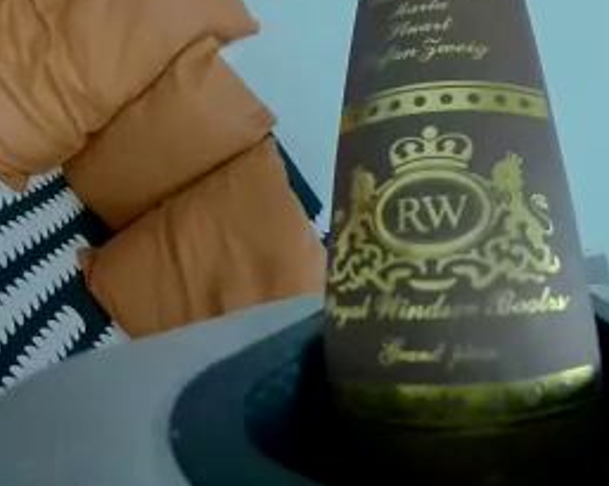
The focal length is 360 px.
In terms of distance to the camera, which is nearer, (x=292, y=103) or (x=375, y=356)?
(x=375, y=356)

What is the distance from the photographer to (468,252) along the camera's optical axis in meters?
0.070

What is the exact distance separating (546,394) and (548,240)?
1.33 inches

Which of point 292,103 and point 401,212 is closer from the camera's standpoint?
point 401,212

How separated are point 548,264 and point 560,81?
783 millimetres

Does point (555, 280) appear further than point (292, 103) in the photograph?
No

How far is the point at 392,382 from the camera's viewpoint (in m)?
0.078

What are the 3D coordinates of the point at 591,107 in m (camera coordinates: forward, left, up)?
(0.591, -0.635, 0.277)

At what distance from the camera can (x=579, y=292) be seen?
6.8 cm

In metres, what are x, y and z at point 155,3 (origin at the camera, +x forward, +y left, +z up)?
(0.509, 0.263, 0.336)

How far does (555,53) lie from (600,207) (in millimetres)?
443

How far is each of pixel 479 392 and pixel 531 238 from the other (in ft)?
0.112

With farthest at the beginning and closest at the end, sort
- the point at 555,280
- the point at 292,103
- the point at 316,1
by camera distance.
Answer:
the point at 292,103 → the point at 316,1 → the point at 555,280

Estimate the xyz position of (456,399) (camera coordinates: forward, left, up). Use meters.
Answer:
(0.071, -0.027, -0.034)

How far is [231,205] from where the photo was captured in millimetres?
629

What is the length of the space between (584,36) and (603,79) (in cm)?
12.0

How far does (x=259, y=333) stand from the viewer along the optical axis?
9.6cm

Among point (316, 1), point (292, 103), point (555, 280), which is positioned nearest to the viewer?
point (555, 280)

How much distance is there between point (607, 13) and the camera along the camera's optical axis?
0.469 meters

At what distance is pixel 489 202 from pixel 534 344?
3.2 cm

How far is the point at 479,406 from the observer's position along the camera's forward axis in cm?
6.9

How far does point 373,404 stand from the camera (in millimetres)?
82

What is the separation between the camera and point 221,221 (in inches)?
24.63
